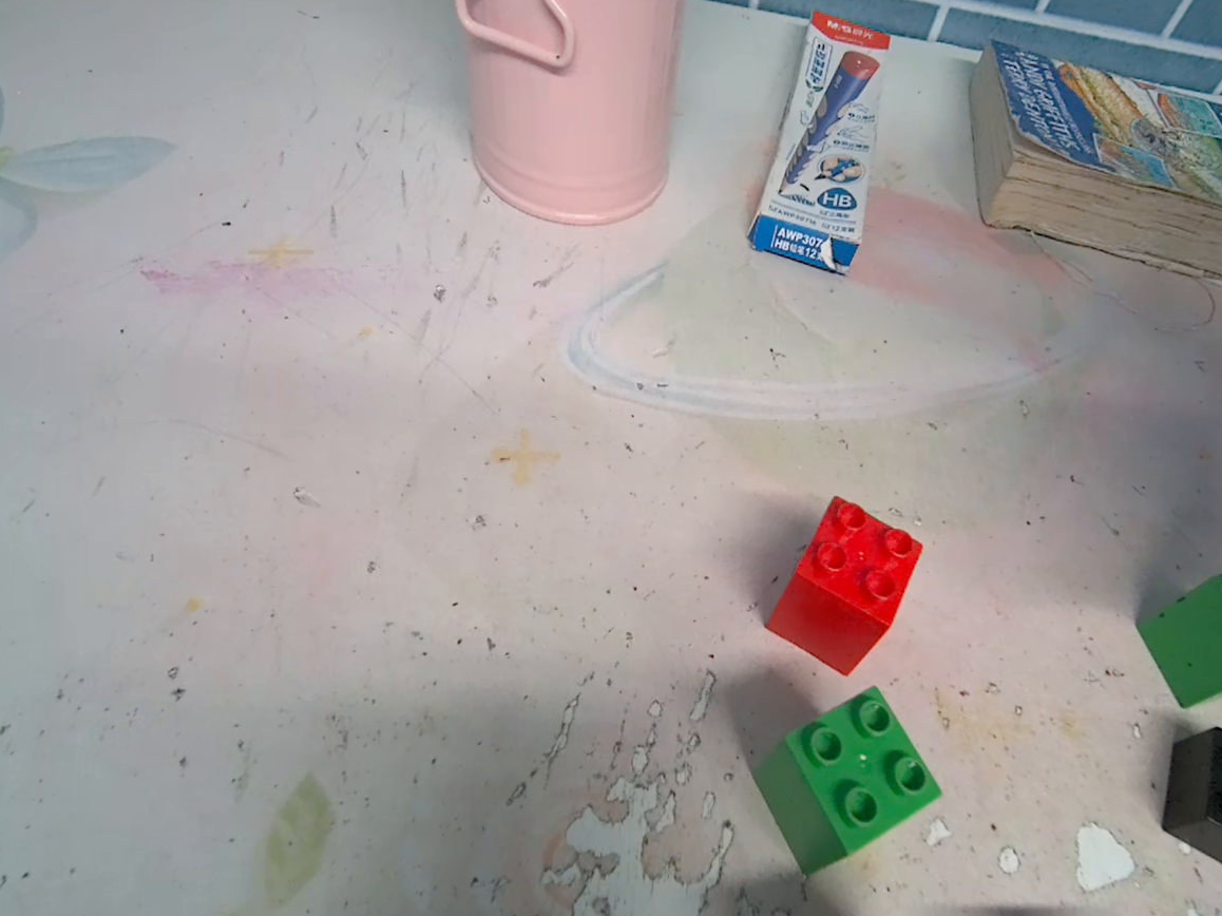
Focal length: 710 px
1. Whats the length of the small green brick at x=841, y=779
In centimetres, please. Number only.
4.5
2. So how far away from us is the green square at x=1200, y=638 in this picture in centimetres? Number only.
24.3
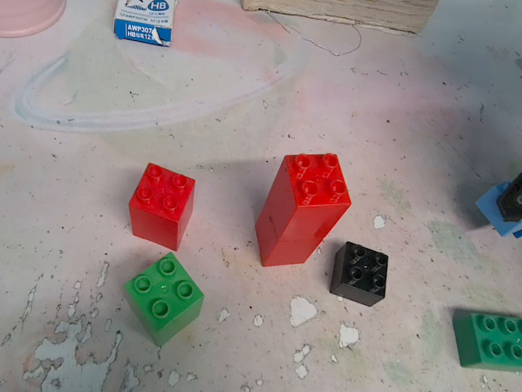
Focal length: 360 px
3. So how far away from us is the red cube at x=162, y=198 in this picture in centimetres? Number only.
22.3
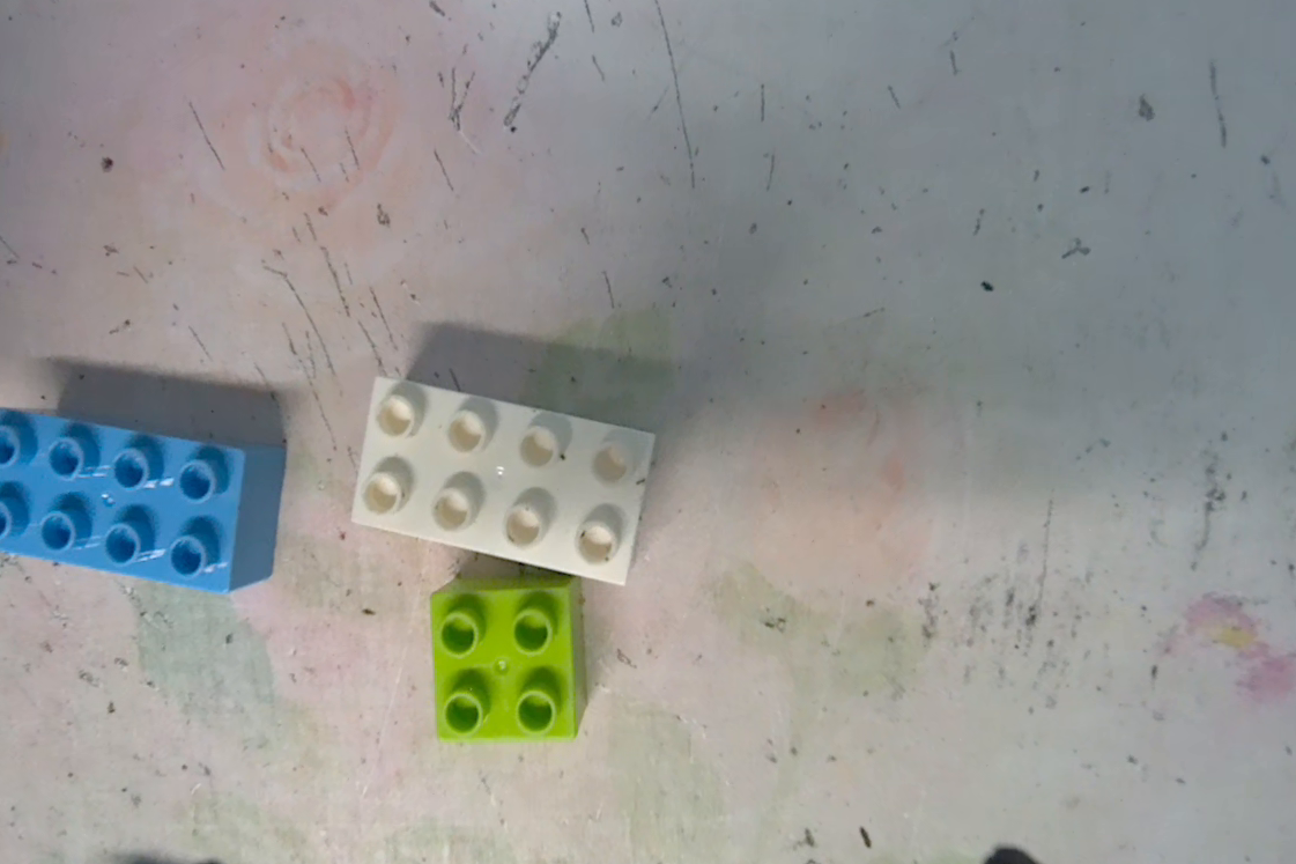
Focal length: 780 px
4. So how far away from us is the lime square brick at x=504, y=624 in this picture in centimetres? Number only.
17.6
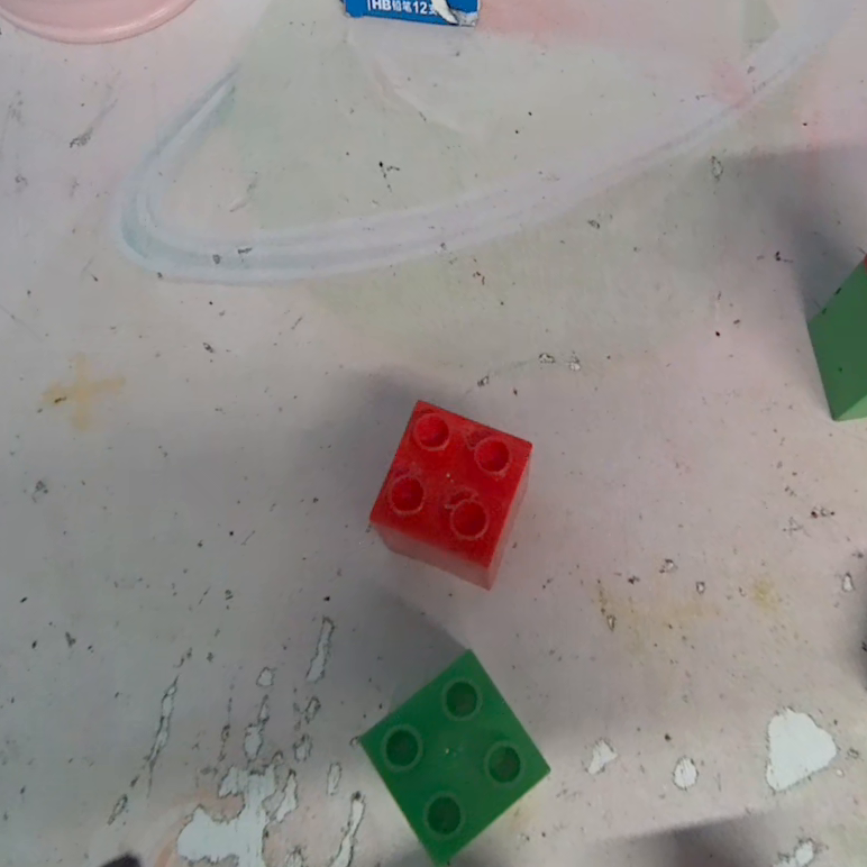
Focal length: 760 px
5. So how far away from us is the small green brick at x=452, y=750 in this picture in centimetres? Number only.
17.1
